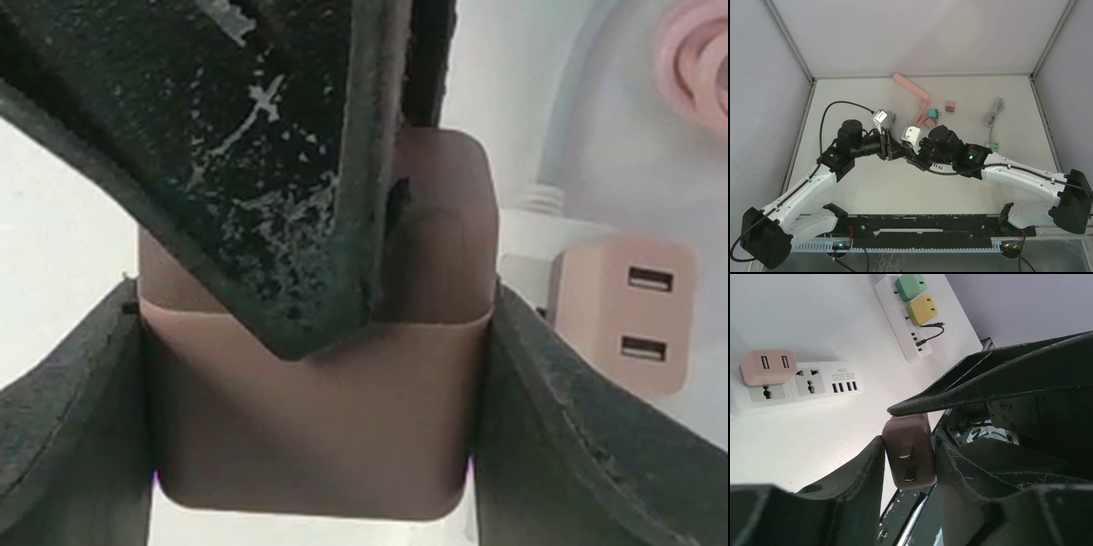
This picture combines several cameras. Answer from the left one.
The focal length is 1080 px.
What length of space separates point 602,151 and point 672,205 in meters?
0.030

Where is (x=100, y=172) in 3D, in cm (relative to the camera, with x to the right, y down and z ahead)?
(-2.6, -1.0, 10.5)

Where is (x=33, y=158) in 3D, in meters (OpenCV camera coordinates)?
(-0.103, -0.036, 0.329)

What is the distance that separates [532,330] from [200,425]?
0.041m

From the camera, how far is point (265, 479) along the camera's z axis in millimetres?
135

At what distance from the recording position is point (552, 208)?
0.352m

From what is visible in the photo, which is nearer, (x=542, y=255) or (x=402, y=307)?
(x=402, y=307)

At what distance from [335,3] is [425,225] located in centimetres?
3.4

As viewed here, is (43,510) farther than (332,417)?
No

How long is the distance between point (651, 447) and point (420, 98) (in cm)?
5.7

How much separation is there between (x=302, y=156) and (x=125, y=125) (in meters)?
0.017

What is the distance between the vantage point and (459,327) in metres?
0.123

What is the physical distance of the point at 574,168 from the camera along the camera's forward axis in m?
0.360

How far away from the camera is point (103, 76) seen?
0.327ft

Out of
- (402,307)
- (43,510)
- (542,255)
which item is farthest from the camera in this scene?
(542,255)

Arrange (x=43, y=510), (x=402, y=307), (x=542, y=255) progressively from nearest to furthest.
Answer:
(x=43, y=510), (x=402, y=307), (x=542, y=255)

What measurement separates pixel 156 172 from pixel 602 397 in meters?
0.048

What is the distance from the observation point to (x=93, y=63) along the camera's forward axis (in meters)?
0.099

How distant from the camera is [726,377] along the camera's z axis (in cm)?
36.2

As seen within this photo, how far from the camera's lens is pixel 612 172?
0.362 metres

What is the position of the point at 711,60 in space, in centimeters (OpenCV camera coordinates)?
(11.3, -6.9, 34.8)

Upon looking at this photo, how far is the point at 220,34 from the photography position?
3.73 inches
